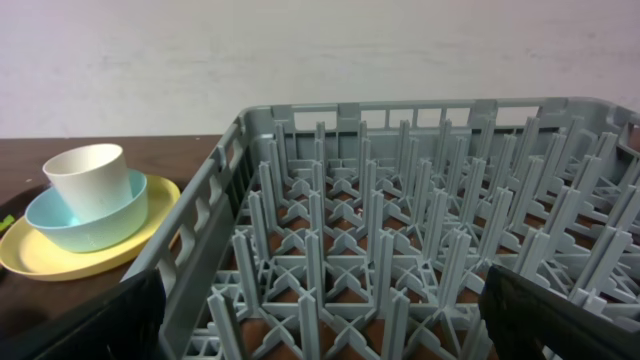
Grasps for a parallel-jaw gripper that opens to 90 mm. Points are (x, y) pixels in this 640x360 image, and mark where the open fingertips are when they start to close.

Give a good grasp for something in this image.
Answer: [[414, 209], [459, 231]]

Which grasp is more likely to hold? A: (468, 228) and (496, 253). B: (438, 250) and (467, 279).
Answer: B

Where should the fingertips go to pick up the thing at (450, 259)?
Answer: [[439, 249], [468, 279]]

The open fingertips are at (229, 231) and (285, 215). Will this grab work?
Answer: Yes

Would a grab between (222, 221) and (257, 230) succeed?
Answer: No

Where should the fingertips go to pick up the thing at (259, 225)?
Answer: [[241, 229], [276, 219]]

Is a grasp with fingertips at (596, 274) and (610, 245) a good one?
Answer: Yes

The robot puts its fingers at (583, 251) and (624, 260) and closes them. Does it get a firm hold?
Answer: Yes

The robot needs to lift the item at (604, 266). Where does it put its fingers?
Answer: [[579, 247], [633, 269]]

